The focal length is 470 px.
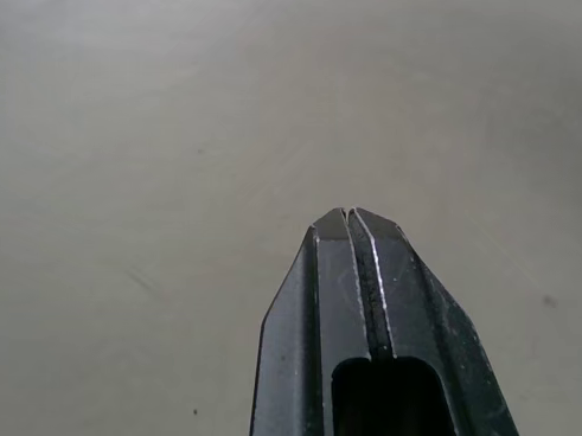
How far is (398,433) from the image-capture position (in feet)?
0.202

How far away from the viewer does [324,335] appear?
0.062 m

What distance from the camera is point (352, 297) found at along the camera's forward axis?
6.6 cm

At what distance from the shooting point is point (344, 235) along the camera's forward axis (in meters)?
0.078

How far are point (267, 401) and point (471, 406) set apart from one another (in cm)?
2.5

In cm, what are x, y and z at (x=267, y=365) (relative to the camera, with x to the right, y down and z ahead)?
(-0.3, 2.0, 6.5)

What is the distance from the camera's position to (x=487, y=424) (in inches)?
2.22

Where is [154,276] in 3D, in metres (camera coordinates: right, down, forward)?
(-0.037, 0.016, 0.130)

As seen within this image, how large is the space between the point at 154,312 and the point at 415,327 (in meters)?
0.080

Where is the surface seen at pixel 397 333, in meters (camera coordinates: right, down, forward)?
(0.014, 0.015, 0.062)

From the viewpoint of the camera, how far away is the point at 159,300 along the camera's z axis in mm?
126

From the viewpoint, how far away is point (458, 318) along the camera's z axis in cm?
6.8

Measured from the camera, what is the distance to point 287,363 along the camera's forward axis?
0.205 feet

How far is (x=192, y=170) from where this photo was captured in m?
0.157
